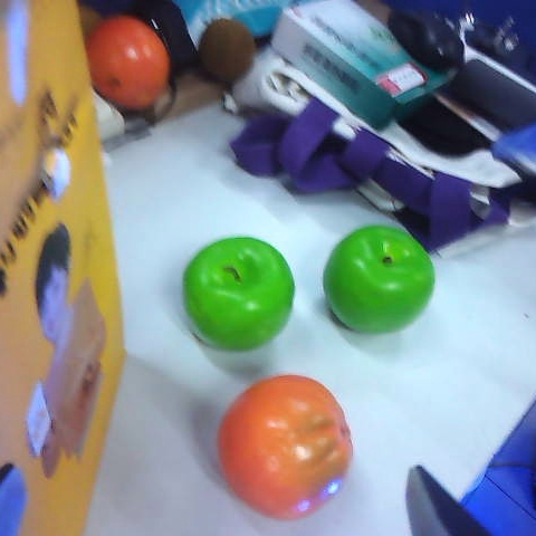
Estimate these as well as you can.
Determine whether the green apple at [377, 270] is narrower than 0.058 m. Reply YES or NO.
NO

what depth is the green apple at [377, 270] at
approx. 0.351 m

